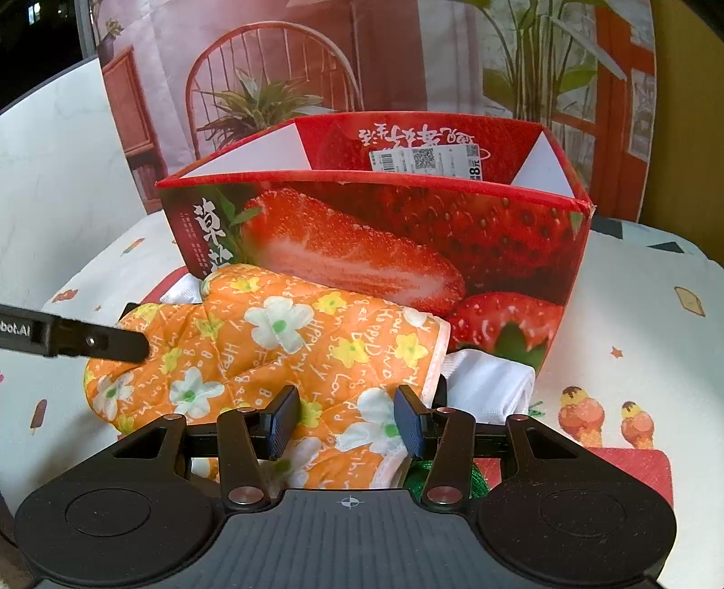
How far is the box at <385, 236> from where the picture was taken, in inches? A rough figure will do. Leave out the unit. 7
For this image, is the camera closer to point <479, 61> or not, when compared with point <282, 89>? yes
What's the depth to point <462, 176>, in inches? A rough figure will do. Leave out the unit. 13
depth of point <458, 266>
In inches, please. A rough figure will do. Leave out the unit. 7
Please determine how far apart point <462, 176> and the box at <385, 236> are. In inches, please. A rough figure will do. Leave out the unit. 9
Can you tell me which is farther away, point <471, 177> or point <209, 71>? point <209, 71>
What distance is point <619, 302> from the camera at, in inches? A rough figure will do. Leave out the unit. 9
